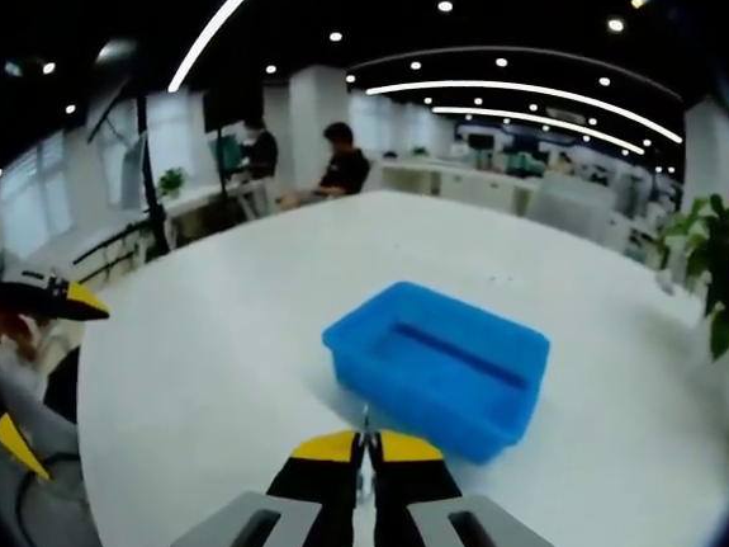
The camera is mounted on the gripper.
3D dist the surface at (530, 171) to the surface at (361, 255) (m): 4.67
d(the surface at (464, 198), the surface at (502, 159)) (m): 2.65
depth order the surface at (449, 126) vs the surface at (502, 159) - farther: surface at (449, 126)
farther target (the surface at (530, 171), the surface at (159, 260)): surface at (530, 171)
